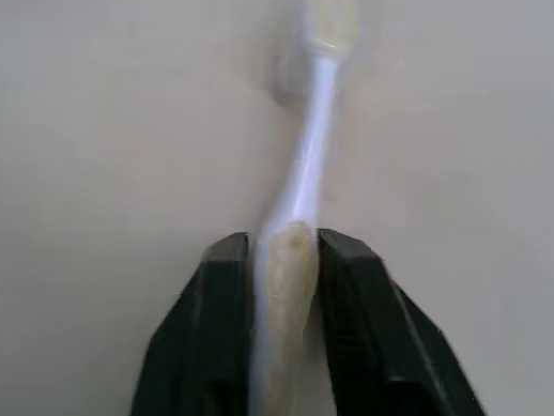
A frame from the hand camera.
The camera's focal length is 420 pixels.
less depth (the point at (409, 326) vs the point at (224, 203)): The point at (409, 326)
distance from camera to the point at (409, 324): 6.5 cm
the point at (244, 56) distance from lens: 12.0 cm
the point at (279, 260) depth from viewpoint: 8.5 cm
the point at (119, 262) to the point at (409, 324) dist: 6.9 cm
